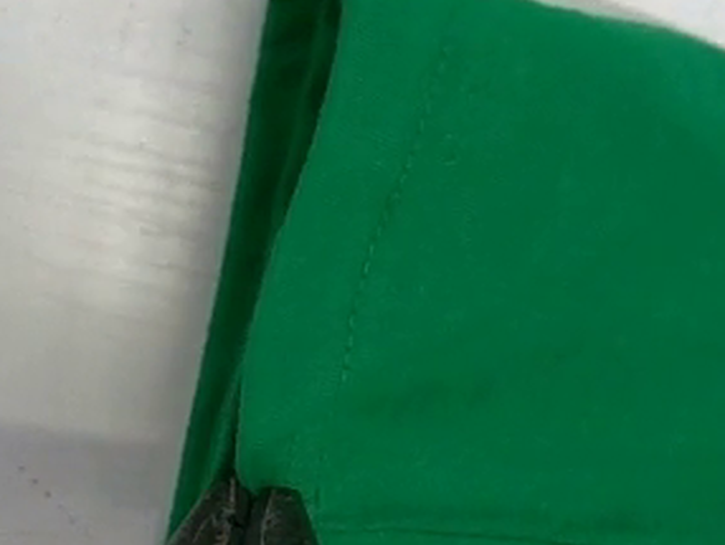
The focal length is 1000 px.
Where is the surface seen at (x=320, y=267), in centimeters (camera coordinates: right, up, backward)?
(-0.7, 0.1, -15.8)

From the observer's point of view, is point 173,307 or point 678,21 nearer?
point 173,307

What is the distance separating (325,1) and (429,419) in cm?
6.9

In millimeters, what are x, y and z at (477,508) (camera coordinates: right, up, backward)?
(20, -41, -172)

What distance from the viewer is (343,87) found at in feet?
0.509

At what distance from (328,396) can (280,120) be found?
0.144 feet

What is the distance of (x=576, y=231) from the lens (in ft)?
0.562

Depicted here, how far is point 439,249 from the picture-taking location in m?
0.164

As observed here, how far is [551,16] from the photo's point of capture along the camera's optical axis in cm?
16.8

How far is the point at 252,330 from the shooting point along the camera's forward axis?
0.154 meters

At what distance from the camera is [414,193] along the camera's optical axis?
16.2 cm

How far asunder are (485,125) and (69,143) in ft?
0.213

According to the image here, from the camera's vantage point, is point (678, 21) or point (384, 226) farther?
point (678, 21)

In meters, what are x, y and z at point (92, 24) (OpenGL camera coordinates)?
(-0.040, 0.037, -0.150)

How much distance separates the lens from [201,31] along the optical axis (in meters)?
0.156

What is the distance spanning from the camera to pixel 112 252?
0.505 feet

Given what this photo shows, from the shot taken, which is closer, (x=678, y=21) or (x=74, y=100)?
(x=74, y=100)

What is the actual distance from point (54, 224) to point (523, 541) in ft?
0.320

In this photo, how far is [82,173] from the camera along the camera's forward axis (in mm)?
152

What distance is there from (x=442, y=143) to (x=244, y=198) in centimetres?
3.3

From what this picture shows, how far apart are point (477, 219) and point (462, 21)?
0.031 m
